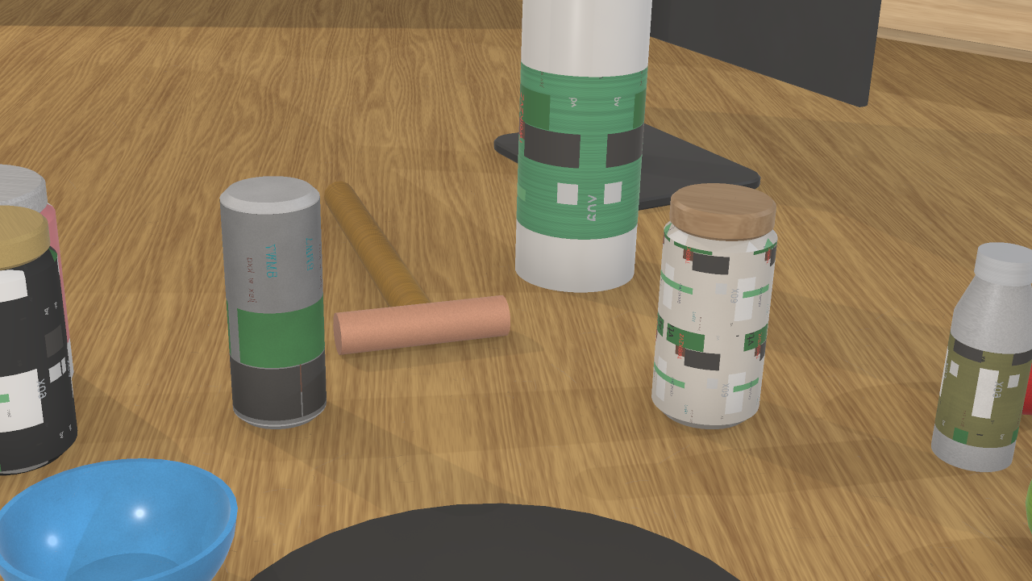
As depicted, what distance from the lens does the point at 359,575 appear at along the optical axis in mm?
594

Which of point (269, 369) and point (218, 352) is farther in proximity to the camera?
point (218, 352)

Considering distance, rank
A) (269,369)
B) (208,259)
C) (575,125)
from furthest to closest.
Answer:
(208,259), (575,125), (269,369)

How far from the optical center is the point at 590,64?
34.25 inches

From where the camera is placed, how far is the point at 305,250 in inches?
27.70

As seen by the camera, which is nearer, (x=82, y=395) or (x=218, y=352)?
(x=82, y=395)

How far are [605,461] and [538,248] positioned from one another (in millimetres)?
250

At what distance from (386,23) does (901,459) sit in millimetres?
1212

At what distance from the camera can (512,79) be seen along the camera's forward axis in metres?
1.510

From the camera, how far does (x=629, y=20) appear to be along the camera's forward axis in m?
0.868

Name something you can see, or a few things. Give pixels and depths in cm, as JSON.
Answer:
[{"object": "bottle", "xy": [987, 362], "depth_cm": 69.2}, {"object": "hammer", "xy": [401, 294], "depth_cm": 86.1}]

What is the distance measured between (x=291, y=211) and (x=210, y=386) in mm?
152

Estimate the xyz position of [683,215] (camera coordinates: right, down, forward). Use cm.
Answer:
(9.0, -4.0, 71.2)

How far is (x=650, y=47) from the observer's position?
1.689 m

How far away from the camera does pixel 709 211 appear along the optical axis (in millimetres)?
704

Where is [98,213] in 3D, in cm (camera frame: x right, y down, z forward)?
(-33.5, -6.2, 105.8)

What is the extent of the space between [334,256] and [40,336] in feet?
1.116

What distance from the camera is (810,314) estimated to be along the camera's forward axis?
90.9 cm
